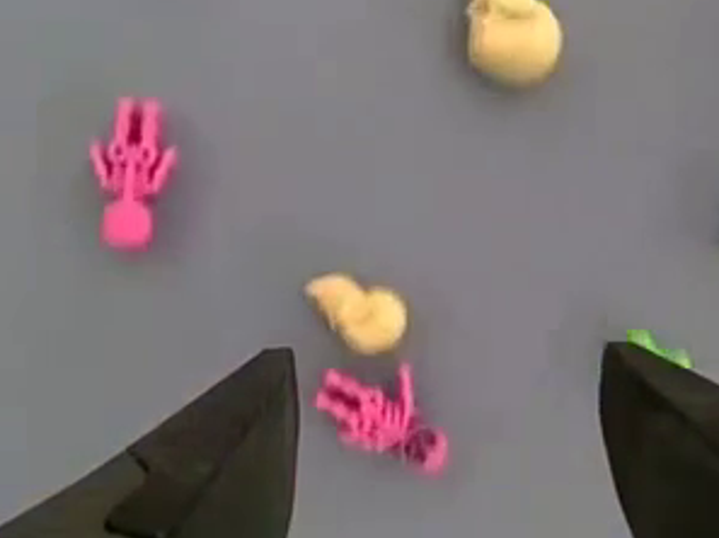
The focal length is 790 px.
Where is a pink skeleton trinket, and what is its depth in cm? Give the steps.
Pixel: (129, 163)
Endpoints: (133, 100), (133, 248)
Size in pixels = 248 - 100 = 148 px
True size ~ 3.4 cm
Distance = focal length * true size / size in pixels = 790 * 3.4 / 148 = 18.1 cm
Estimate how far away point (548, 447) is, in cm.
20.1
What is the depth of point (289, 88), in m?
0.195
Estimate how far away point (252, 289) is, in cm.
19.2
